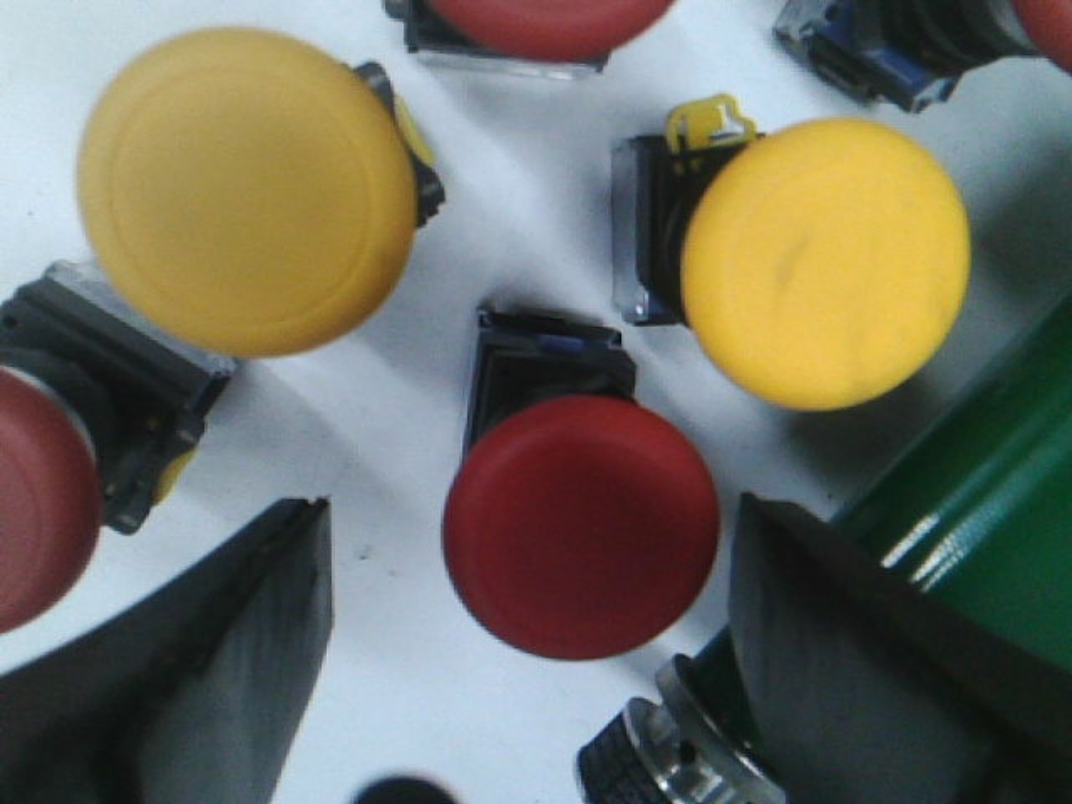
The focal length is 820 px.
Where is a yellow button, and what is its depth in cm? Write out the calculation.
Pixel: (247, 193)
Endpoints: (79, 192), (414, 192)
Size in pixels = 414 - 79 = 335 px
True size ≈ 3.8 cm
Depth = focal length * true size / size in pixels = 820 * 3.8 / 335 = 9.3 cm
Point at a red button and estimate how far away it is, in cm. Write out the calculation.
Pixel: (582, 515)
Endpoints: (444, 527), (719, 527)
Size in pixels = 719 - 444 = 275 px
True size ≈ 3.8 cm
Depth = focal length * true size / size in pixels = 820 * 3.8 / 275 = 11.3 cm
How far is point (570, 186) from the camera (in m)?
0.176
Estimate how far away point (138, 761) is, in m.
0.065
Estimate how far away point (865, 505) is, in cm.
13.4
